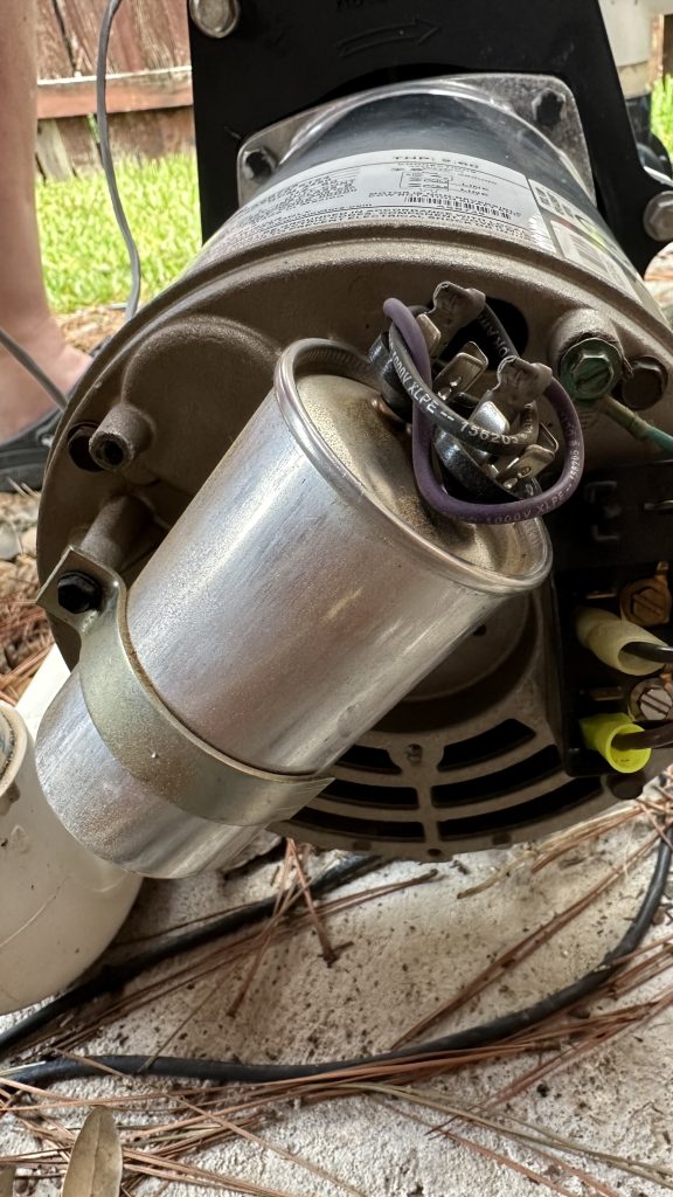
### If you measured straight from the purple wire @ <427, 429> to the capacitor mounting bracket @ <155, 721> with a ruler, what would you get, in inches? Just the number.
2.7

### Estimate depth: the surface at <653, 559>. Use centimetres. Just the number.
23.3

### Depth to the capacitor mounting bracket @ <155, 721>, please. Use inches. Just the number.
8.2

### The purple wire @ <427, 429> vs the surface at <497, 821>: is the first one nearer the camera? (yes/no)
yes

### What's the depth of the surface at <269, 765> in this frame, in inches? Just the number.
8.4

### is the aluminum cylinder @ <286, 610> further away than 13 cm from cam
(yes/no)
yes

